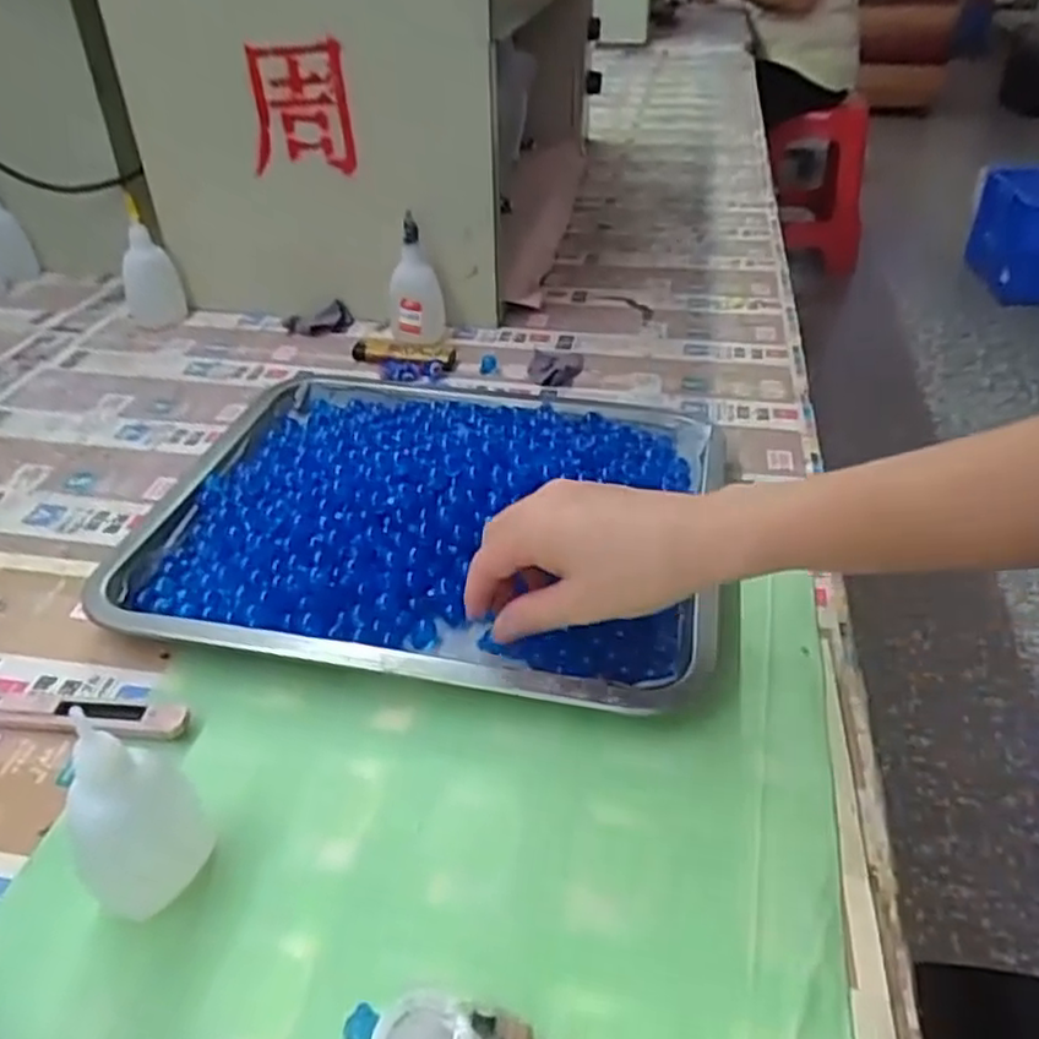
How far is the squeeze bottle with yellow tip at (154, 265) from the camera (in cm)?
70.4
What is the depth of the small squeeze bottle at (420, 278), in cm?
65.8
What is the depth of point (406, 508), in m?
0.449
